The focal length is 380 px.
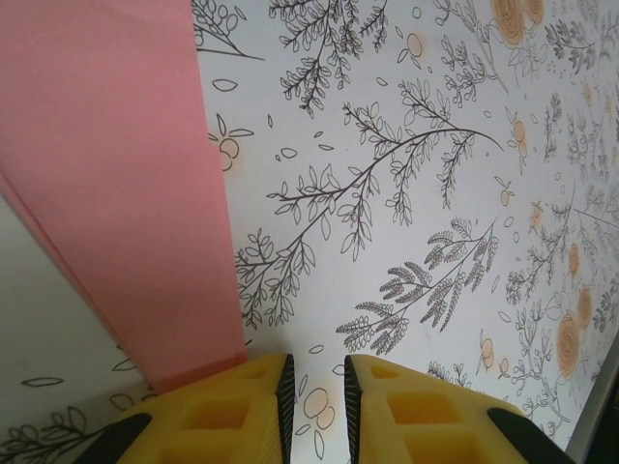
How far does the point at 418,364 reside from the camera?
0.136 meters

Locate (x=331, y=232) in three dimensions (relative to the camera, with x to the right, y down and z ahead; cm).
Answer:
(0.5, 0.0, 11.2)

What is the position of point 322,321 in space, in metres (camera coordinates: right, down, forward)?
(0.003, 0.026, 0.109)

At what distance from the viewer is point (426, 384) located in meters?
0.072

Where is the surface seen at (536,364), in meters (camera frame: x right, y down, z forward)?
(0.122, 0.072, 0.204)

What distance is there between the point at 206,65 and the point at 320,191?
0.045 metres

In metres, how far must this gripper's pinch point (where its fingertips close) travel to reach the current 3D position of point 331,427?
0.027

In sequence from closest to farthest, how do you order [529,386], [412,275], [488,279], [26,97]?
[26,97] < [412,275] < [488,279] < [529,386]

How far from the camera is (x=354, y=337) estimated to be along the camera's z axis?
116mm

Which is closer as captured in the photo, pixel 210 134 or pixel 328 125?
pixel 210 134

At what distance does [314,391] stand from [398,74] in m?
0.111

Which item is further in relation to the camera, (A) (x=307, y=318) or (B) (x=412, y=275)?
(B) (x=412, y=275)

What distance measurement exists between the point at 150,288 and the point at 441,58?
0.469ft

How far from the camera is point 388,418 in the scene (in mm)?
62

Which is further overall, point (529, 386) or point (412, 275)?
point (529, 386)

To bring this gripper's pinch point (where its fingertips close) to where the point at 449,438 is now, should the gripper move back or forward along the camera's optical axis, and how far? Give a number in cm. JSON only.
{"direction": "back", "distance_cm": 3.7}

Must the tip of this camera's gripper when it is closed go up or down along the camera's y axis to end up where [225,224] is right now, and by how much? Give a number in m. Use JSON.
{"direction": "up", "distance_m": 0.036}

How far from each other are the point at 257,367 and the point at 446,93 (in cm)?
13.4

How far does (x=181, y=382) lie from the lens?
0.082 m

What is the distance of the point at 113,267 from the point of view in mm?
75

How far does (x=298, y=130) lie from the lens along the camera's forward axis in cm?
10.6

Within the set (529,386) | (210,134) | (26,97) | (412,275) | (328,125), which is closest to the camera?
(26,97)

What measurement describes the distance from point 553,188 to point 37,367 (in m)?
0.262

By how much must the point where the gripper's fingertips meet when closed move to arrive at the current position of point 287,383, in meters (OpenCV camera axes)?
(-0.007, -0.003, -0.015)

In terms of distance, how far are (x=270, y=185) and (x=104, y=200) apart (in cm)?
4.0

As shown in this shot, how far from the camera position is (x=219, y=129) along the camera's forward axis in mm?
91

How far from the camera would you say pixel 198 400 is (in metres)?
0.068
